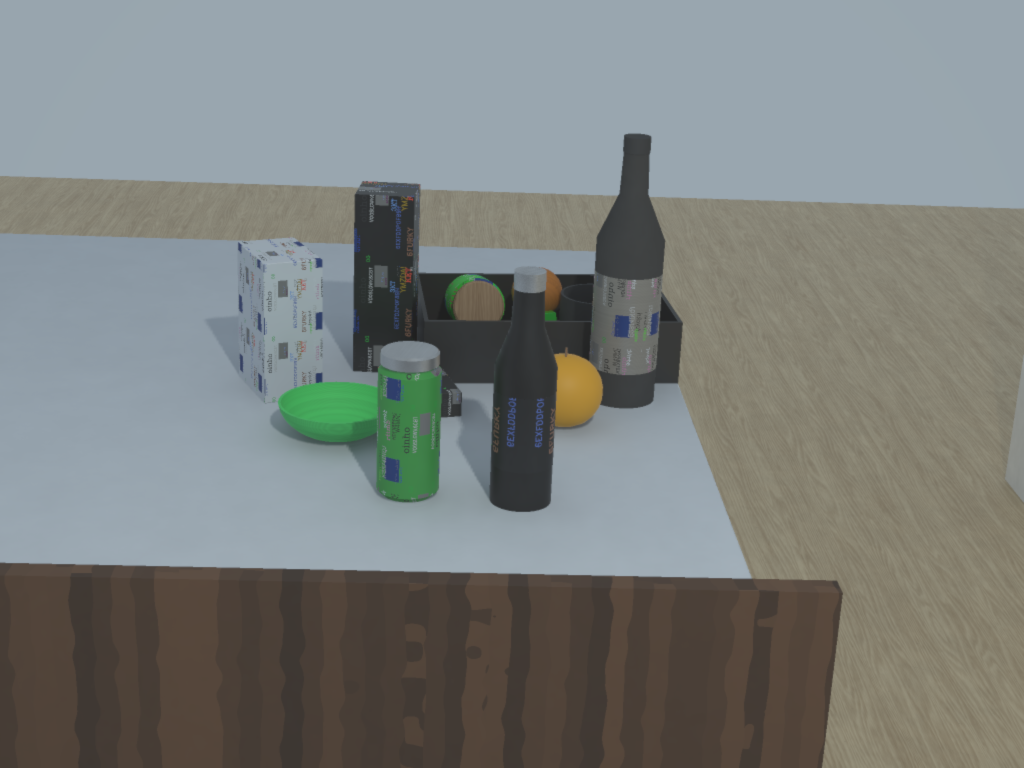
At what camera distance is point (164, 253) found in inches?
94.76

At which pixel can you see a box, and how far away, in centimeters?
(279, 316), 182.4 centimeters

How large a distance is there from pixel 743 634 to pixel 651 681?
2.97 inches

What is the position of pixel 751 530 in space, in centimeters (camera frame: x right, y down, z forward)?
(50.4, 30.8, 352.6)

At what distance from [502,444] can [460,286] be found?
16.78 inches

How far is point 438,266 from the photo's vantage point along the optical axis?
2.401 metres

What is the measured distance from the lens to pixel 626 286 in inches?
72.21

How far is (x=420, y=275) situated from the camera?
209.2 cm

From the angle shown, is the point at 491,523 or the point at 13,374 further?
the point at 13,374

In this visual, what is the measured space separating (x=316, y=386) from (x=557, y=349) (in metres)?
0.294

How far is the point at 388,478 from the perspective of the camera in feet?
5.260

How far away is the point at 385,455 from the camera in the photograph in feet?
5.243

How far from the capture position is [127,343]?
202.4 centimetres

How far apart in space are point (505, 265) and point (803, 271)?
3200 millimetres

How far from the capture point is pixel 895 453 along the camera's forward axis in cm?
397.6

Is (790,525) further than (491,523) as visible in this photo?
Yes

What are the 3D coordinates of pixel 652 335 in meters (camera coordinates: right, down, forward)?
(0.156, -0.054, 1.867)

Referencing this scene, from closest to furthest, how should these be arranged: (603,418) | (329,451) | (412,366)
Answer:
(412,366) → (329,451) → (603,418)
